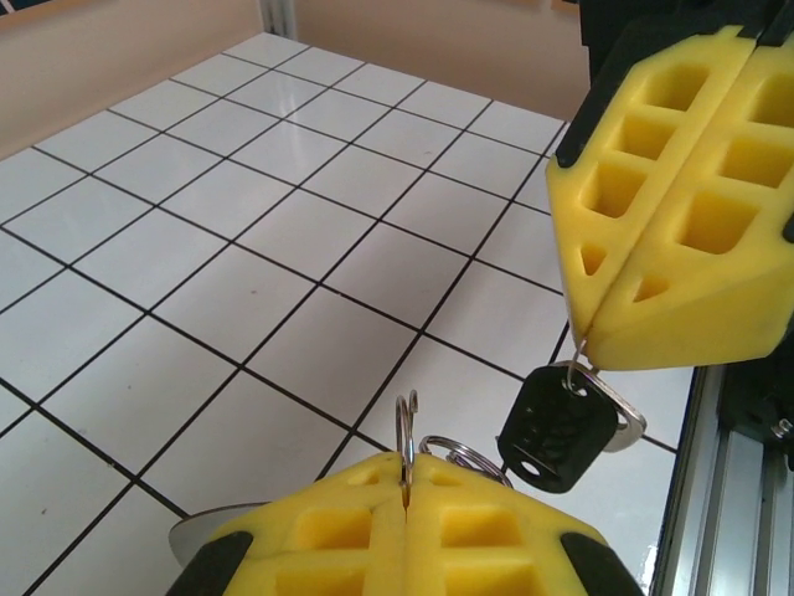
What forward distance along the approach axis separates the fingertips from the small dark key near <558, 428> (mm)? 16 mm.
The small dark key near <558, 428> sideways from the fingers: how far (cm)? Right 3.5 cm.
